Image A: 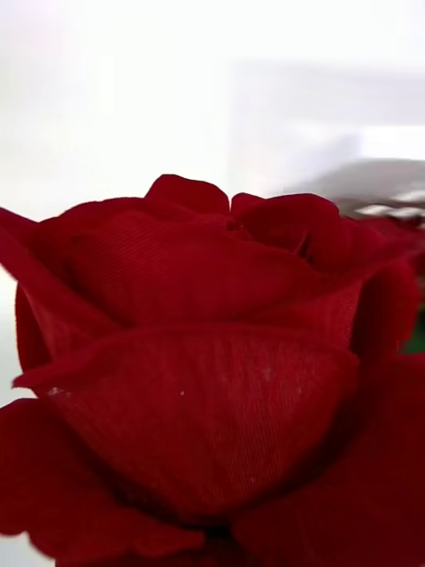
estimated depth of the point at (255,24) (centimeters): 25.7
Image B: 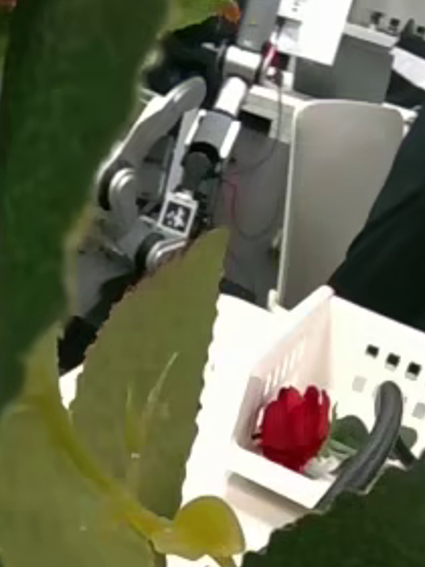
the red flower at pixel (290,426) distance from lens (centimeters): 73.9
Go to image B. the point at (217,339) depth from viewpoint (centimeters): 100.5
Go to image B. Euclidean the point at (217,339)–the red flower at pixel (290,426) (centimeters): 28.2
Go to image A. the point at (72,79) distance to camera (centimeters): 24.5
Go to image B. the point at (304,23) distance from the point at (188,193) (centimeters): 95.8
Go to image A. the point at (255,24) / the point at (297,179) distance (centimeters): 11.8
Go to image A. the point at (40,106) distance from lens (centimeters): 24.4
